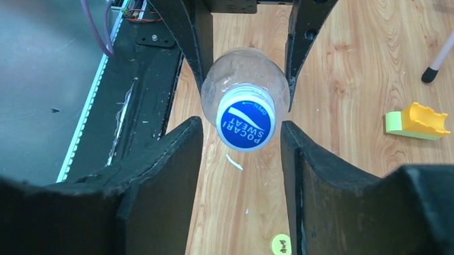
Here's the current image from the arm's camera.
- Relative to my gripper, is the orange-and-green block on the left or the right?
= right
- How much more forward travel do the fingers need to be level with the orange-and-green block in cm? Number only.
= 15.0
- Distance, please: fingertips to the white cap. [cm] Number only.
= 1.3
